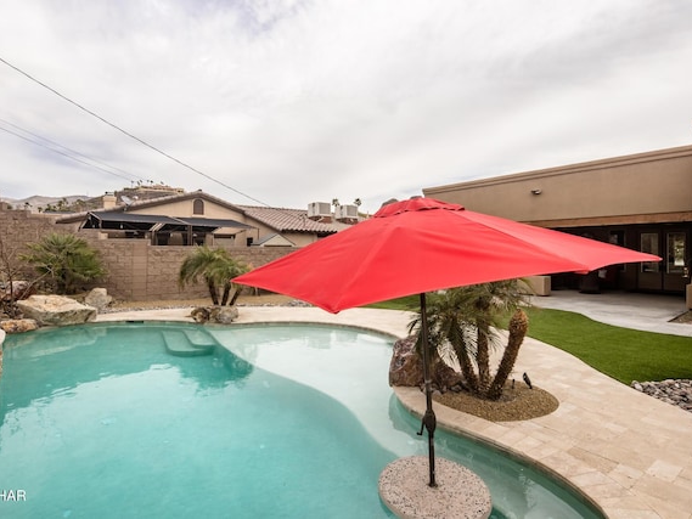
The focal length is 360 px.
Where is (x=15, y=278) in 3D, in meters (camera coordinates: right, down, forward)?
(-16.02, 0.94, 16.52)

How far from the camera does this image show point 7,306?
1321 centimetres

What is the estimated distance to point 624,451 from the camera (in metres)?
5.02

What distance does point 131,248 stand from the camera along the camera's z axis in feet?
58.6

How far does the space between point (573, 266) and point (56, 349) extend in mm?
13986

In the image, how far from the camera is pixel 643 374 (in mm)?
7956

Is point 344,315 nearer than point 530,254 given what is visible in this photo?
No

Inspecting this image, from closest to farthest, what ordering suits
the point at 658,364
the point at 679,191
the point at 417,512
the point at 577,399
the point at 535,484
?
the point at 417,512 < the point at 535,484 < the point at 577,399 < the point at 658,364 < the point at 679,191

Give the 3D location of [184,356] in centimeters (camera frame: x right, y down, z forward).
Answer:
(-498, 298, 1074)

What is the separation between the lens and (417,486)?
4.33 m

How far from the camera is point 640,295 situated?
19.6 m

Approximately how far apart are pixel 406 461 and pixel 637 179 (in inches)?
688

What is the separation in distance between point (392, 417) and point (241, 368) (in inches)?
191

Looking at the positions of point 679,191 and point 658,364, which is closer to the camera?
point 658,364

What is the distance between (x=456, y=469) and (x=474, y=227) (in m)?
3.32

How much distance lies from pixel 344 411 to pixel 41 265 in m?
16.5

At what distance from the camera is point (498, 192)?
68.0 feet

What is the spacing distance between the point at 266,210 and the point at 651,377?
3259cm

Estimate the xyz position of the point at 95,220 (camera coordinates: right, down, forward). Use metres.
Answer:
(-15.91, -2.46, 21.90)

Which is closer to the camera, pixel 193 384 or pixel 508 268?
pixel 508 268

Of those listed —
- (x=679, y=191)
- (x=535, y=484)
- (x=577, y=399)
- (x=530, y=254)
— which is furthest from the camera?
(x=679, y=191)

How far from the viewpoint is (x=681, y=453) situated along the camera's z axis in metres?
4.94

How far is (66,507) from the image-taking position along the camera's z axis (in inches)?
170
